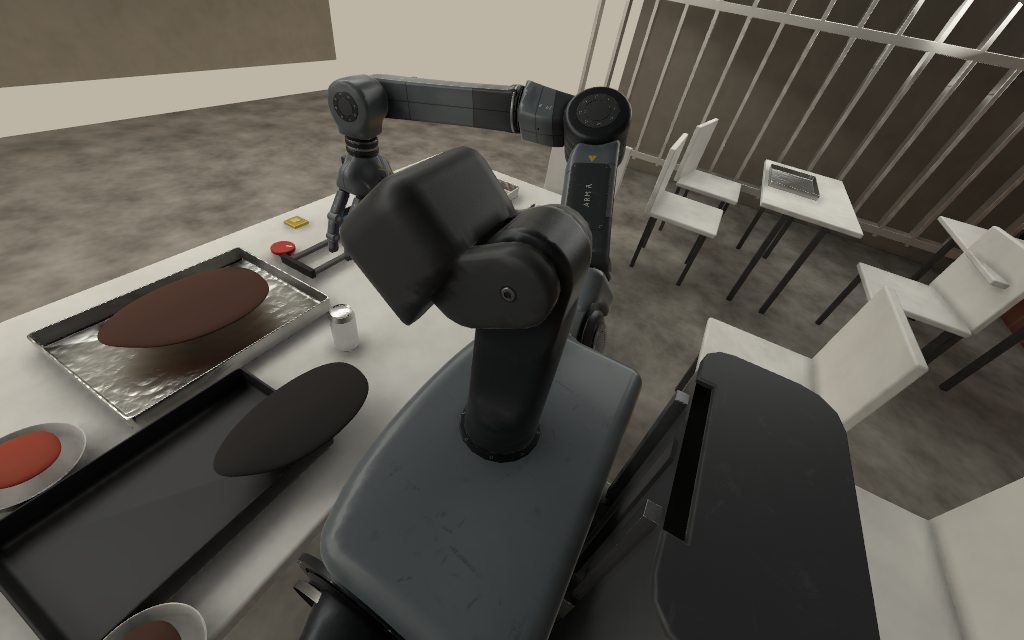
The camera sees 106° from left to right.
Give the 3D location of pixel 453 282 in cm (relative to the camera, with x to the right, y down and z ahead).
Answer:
(-3.1, -2.0, 20.6)

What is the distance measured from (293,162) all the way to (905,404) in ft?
15.572

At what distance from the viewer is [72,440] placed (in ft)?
2.354

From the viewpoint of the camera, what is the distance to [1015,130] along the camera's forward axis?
8.612ft

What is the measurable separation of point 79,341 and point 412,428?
1.086m

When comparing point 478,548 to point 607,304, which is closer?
point 478,548

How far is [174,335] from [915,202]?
5.326 m

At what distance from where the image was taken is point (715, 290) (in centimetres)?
285.7

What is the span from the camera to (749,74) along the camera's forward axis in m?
3.628

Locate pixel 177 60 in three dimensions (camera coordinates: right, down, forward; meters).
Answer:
(-4.041, -3.135, 4.666)

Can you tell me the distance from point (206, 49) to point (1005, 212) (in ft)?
28.189

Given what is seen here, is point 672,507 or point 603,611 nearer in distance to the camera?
point 603,611

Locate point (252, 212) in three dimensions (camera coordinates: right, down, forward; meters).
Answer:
(-1.829, -0.758, 2.722)

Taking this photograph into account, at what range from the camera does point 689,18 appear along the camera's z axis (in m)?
3.620

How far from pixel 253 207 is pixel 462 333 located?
99.95 inches

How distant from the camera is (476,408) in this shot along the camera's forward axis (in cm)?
28.2

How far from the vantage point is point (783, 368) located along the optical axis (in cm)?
161.1

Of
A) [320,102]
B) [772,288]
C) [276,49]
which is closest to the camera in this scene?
[772,288]

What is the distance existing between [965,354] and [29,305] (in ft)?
18.321

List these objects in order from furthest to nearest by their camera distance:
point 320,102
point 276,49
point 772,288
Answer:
point 276,49 > point 320,102 > point 772,288

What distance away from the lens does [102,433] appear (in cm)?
75.4

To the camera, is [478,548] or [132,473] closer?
[478,548]

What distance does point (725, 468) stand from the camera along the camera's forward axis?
225 mm
